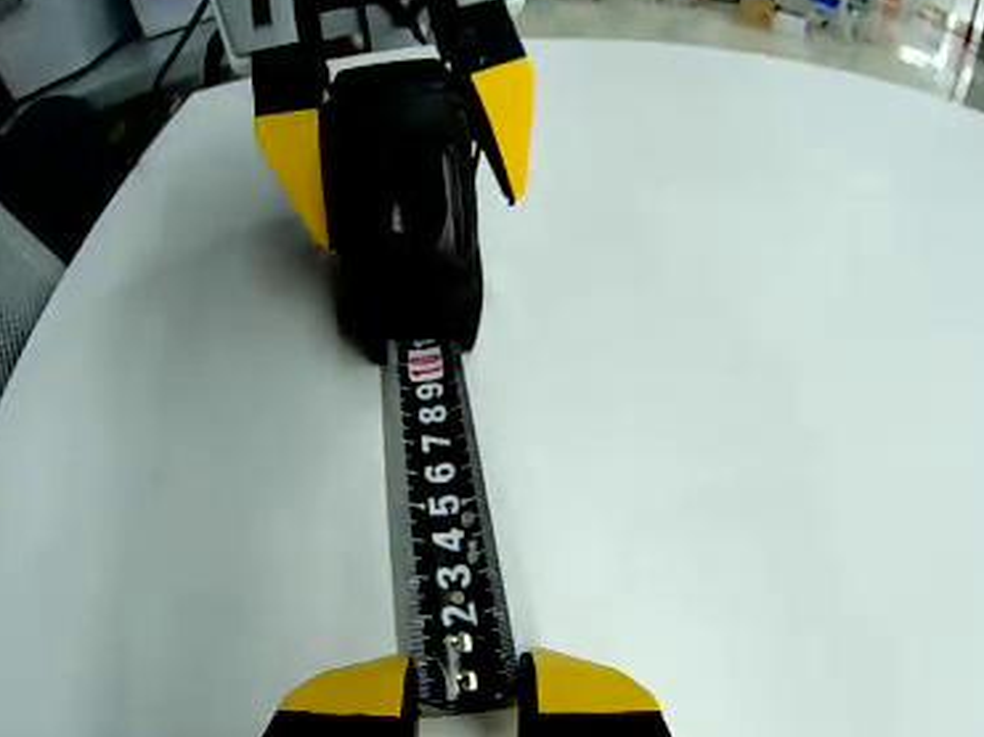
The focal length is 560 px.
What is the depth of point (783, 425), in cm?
16.8
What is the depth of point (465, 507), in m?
0.145
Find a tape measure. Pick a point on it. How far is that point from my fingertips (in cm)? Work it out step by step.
Where the fingertips would meet: pixel (487, 638), depth: about 12.5 cm
Tape measure: pixel (454, 619), depth: about 12.3 cm
Ahead = object depth - fingertip depth = 12.3 - 12.5 = -0.2 cm
Right of the fingertips: about -0.8 cm
Down from the fingertips: about -0.7 cm
Straight-line distance = sqrt(ahead^2 + right^2 + down^2) = sqrt((-0.2)^2 + (-0.8)^2 + (-0.7)^2) = 1.1 cm
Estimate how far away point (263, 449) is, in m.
0.171
